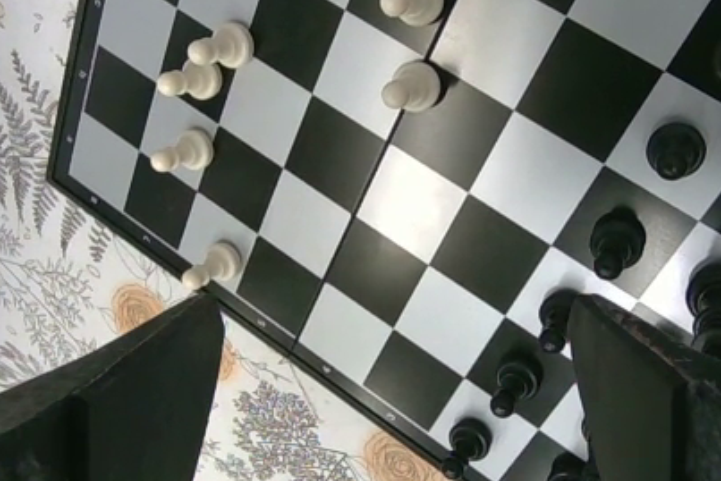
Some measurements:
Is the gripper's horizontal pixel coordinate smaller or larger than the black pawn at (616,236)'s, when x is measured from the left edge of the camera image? smaller
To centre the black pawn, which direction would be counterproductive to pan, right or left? left
